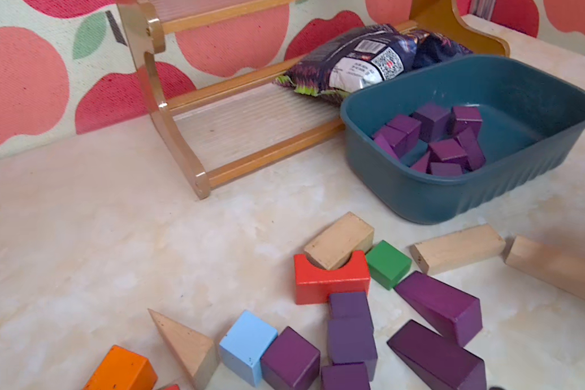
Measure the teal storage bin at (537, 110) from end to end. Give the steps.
Physical span ≈ 25.1 cm
Endpoints: (354, 172), (583, 90)
Apparent span = √((583 - 354)² + (172 - 90)²) = 243 px
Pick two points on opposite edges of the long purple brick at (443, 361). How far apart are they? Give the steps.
Physical span ≈ 3.2 cm
Endpoints: (423, 381), (458, 347)
Apparent span = √((458 - 423)² + (381 - 347)²) = 49 px
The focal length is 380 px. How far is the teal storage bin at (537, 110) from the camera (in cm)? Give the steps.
Depth = focal length · physical span / apparent span = 380 · 25.1 / 243 = 39.3 cm
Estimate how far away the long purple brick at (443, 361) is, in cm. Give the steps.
Depth = focal length · physical span / apparent span = 380 · 3.2 / 49 = 24.8 cm
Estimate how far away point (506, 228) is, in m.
0.356
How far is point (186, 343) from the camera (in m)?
0.260
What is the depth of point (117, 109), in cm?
55.7
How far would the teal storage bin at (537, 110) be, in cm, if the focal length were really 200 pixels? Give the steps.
Depth = focal length · physical span / apparent span = 200 · 25.1 / 243 = 20.7 cm
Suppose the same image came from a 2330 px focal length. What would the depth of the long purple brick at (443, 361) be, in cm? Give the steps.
Depth = focal length · physical span / apparent span = 2330 · 3.2 / 49 = 152.2 cm
